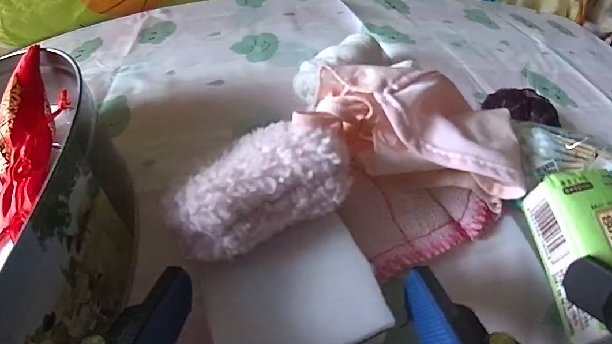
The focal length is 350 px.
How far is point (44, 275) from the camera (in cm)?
8.3
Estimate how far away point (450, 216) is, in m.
0.153
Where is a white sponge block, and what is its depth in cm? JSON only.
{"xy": [295, 305], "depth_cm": 10.7}
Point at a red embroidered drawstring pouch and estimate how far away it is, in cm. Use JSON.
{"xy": [18, 138], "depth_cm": 14.2}
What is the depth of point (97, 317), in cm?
11.0
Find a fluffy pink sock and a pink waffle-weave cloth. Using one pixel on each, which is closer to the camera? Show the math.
Fluffy pink sock: at (250, 189), depth ≈ 10.8 cm
Pink waffle-weave cloth: at (412, 224), depth ≈ 14.6 cm
Depths: 10.8 < 14.6
Closer to the camera: fluffy pink sock
